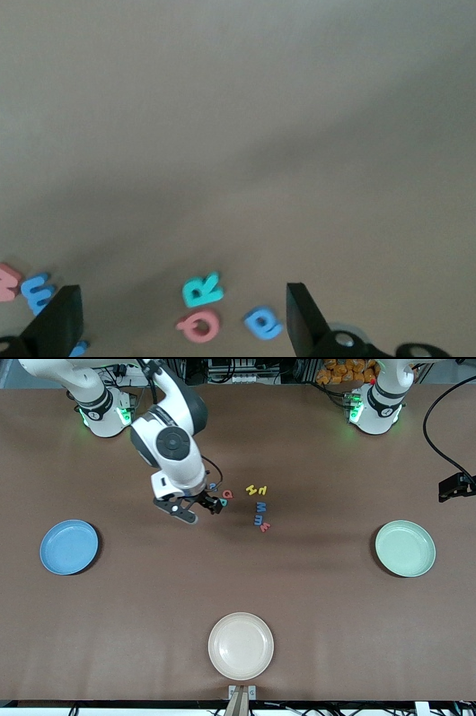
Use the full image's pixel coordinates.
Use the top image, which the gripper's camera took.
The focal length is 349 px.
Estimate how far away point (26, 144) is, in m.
0.290
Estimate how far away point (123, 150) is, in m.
0.293
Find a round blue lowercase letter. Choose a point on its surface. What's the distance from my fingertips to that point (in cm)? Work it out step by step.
Where the fingertips would meet: at (184, 289), depth ≈ 16.4 cm
Round blue lowercase letter: at (263, 323), depth ≈ 32.8 cm
Ahead = object depth - fingertip depth = 32.8 - 16.4 = 16.4 cm
Right of the fingertips ≈ 6.4 cm
Down from the fingertips ≈ 9.2 cm
Total distance = sqrt(ahead^2 + right^2 + down^2) = sqrt(16.4^2 + 6.4^2 + 9.2^2) = 19.9 cm
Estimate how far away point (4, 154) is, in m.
0.291
